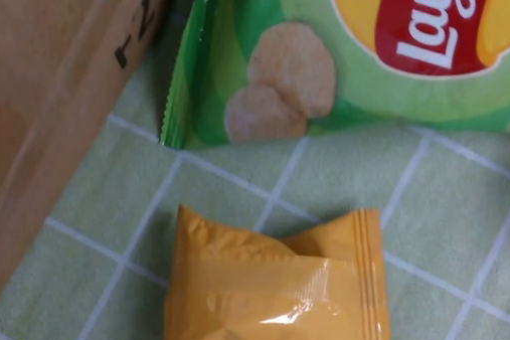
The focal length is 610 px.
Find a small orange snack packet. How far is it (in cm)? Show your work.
Position in the image: (285, 311)
Edge pixels: (165, 305), (388, 310)
Size in pixels = √((388 − 165)² + (310 − 305)²) = 223 px
True size ≈ 8.0 cm
Depth = focal length × true size / size in pixels = 610 × 8.0 / 223 = 21.9 cm
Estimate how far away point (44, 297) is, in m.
0.247
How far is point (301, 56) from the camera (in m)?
0.209
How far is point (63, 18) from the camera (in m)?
0.165
